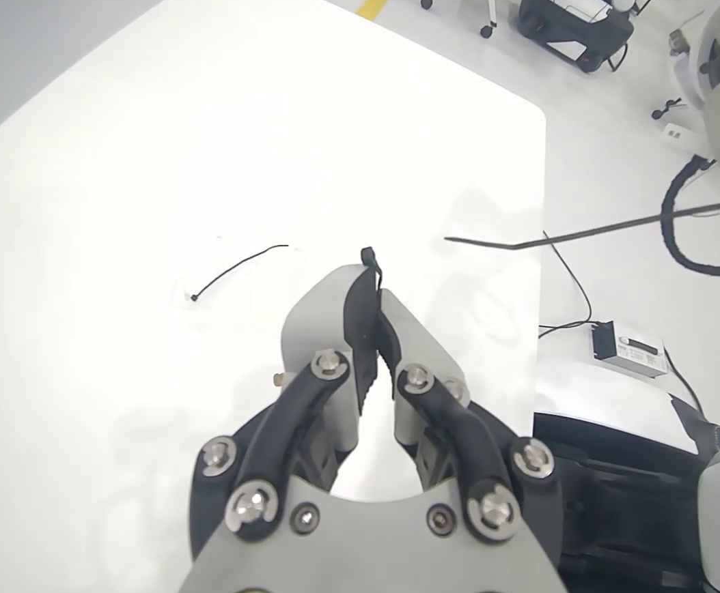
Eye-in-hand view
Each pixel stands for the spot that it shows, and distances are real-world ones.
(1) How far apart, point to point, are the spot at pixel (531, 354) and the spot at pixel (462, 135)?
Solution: 31.7 cm
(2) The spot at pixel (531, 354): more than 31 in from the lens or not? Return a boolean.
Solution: false
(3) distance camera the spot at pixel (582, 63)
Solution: 188.0 cm
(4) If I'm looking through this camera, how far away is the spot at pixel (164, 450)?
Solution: 23.6 cm
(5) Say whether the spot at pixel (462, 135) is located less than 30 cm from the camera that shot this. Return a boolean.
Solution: false
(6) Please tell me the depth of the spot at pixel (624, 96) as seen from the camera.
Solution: 193.6 cm
